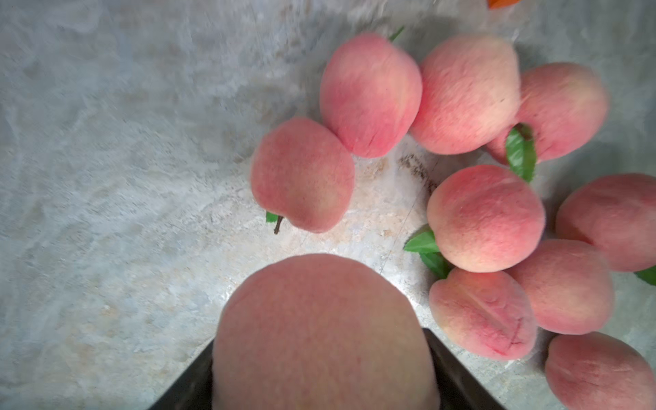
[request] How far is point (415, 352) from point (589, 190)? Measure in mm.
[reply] Approx. 275 millimetres
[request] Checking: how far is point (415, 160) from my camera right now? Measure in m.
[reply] Approx. 0.228 metres
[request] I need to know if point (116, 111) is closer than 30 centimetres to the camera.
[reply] Yep
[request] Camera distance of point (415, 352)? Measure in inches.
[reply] Approx. 2.7 inches
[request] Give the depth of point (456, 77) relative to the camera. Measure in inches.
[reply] Approx. 6.2 inches
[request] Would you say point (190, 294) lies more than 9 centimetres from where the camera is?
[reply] Yep
